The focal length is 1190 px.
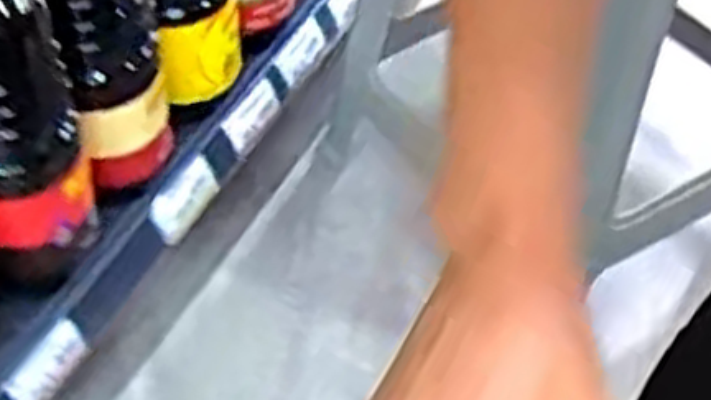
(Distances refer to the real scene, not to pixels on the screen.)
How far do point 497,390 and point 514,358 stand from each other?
12 mm

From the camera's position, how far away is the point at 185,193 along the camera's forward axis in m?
1.008

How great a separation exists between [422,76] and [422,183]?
0.107 m

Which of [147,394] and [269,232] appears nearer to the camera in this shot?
[147,394]

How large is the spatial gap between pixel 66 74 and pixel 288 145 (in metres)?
0.450

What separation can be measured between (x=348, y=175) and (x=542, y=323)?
834 millimetres

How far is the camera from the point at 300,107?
1252 mm

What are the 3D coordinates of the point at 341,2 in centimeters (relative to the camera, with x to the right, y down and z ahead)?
(-1.4, -19.7, 119.6)

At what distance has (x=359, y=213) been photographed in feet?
3.857

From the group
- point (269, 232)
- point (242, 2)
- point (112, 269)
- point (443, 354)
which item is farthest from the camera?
point (269, 232)

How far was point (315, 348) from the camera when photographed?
3.541 ft

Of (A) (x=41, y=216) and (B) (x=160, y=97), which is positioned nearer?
(A) (x=41, y=216)

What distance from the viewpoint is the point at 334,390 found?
1.046 m

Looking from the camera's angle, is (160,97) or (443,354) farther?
(160,97)

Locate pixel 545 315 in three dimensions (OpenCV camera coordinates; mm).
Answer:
(60, 37, 379)

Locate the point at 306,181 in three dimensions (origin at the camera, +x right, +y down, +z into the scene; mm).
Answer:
(-50, -19, 1226)

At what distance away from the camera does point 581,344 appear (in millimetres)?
381

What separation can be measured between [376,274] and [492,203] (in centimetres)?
74.3

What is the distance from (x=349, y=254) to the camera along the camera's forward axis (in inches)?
45.05

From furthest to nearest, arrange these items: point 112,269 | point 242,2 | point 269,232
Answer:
point 269,232 → point 242,2 → point 112,269

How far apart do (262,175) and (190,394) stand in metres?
0.276

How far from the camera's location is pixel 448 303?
397 mm

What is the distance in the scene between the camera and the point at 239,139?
1064 millimetres
